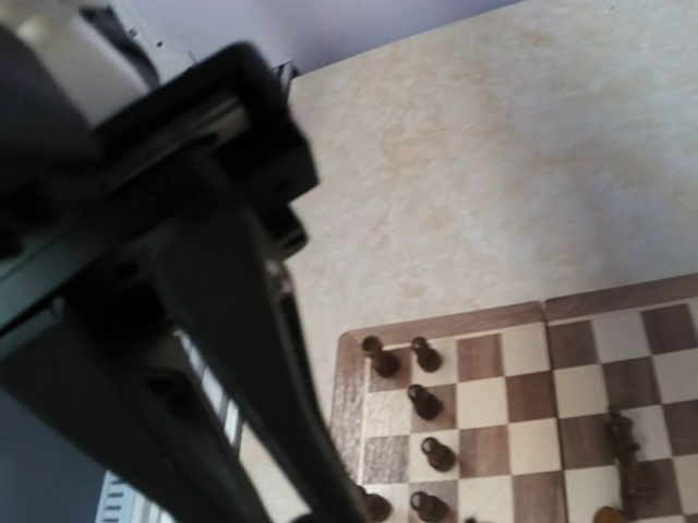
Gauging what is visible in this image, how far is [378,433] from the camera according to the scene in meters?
0.340

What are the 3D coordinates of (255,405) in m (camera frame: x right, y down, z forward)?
(-0.016, 0.027, 0.101)

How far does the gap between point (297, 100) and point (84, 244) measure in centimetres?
61.2

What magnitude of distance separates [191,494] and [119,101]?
8.7 cm

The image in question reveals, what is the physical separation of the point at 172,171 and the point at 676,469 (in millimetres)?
283

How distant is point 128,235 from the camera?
0.332 feet

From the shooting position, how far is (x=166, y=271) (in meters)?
0.102

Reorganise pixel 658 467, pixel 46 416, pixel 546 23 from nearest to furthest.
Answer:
pixel 46 416, pixel 658 467, pixel 546 23

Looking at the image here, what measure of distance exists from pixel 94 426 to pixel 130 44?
104 mm

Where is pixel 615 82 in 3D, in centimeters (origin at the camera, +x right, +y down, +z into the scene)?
(25.3, -16.8, 47.4)

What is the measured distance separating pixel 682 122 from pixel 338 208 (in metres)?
0.314

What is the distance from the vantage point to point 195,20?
27.89 inches

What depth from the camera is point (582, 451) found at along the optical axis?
281 mm

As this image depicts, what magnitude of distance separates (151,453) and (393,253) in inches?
14.57

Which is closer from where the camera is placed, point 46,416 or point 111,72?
point 46,416

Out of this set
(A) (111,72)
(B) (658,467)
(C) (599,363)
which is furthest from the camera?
(C) (599,363)

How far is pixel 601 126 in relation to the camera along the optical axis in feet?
1.475

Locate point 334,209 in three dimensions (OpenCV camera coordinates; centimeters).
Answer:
(-0.9, -4.9, 52.3)

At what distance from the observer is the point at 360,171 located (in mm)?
542

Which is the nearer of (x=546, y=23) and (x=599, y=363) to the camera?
(x=599, y=363)

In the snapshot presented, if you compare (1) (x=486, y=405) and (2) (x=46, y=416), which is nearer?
(2) (x=46, y=416)

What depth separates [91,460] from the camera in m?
0.427

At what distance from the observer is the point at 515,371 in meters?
0.326
